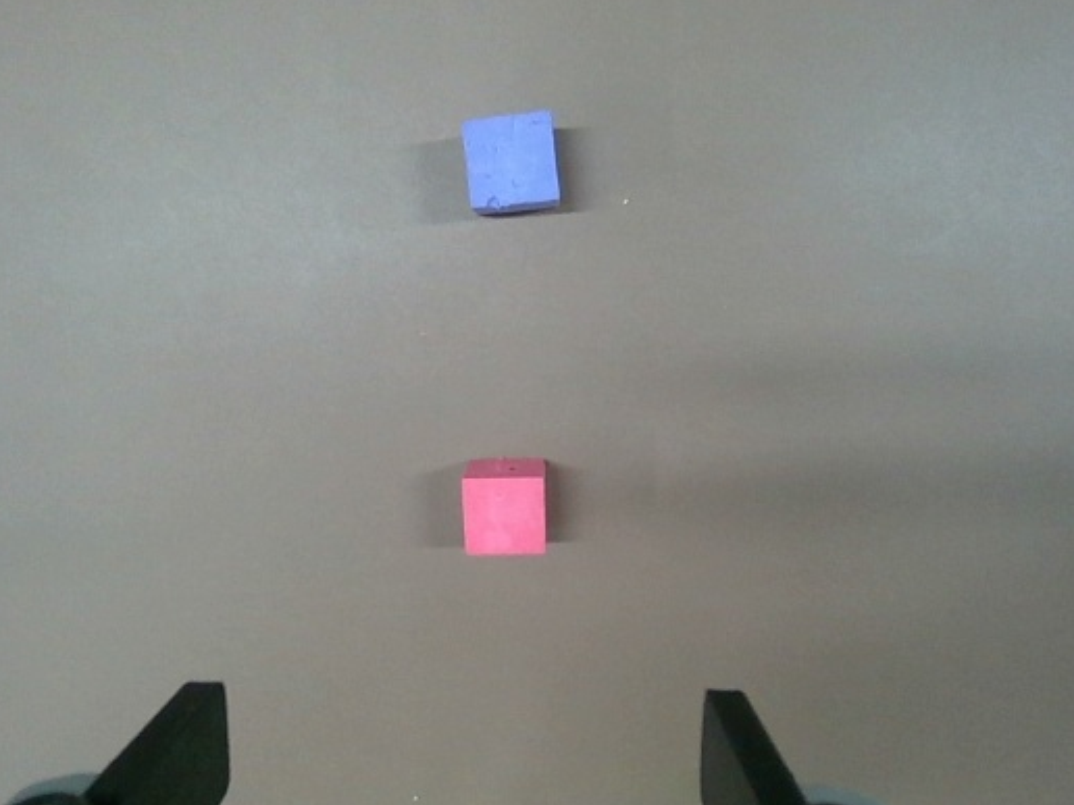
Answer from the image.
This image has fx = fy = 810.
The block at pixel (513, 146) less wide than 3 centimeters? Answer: no
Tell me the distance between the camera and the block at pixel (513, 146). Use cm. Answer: 54.4
